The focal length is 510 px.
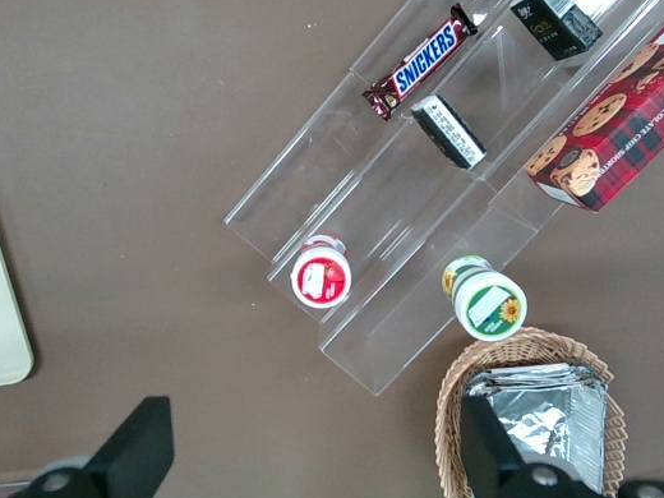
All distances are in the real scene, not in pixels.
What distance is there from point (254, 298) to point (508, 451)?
54.3 centimetres

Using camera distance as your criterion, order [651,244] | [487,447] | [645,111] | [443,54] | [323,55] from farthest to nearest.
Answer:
[651,244] → [323,55] → [443,54] → [645,111] → [487,447]

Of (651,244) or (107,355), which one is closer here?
(651,244)

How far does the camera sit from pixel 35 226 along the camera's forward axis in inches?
24.49

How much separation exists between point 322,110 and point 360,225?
0.14 metres

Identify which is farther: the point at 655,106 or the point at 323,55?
the point at 323,55

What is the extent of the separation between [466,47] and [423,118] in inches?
7.52

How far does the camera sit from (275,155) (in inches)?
23.52

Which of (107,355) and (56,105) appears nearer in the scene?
(56,105)

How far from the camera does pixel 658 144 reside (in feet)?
1.18

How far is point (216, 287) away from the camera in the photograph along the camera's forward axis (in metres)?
0.64

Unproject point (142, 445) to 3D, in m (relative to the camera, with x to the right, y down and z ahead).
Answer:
(-0.044, 0.046, 0.124)

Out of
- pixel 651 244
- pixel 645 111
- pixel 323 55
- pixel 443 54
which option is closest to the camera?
pixel 645 111

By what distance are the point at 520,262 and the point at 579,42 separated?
28.4cm

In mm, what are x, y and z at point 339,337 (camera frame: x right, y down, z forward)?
(9, 105, 608)

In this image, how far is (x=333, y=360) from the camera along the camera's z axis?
621mm

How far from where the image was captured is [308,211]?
61.6 centimetres

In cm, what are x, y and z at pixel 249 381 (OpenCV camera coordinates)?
(-10.5, 16.9, 66.3)

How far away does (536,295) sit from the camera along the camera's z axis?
0.63 meters

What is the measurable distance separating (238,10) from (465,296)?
406 mm

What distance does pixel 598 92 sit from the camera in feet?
1.50

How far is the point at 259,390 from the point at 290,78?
0.39 metres

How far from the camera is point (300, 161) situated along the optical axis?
23.54 inches
